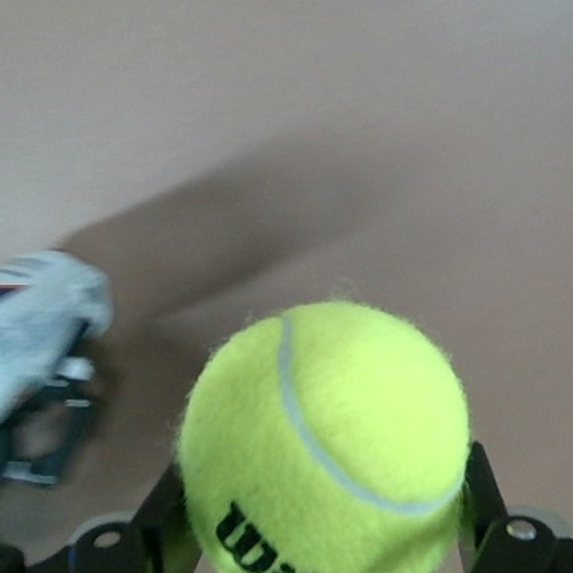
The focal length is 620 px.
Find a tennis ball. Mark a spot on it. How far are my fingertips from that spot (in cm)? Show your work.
Where the fingertips would meet: pixel (330, 468), depth ≈ 16.4 cm
Tennis ball: pixel (323, 444), depth ≈ 12.1 cm
Forward = object depth − fingertip depth = 12.1 − 16.4 = -4.3 cm
Right of the fingertips ≈ 0.1 cm
Down from the fingertips ≈ -2.0 cm
Distance = √(forward² + right² + down²) = √((-4.3)² + 0.1² + (-2.0)²) = 4.7 cm
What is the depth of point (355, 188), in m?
0.41
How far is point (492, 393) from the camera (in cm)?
44.4
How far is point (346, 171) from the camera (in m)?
0.40
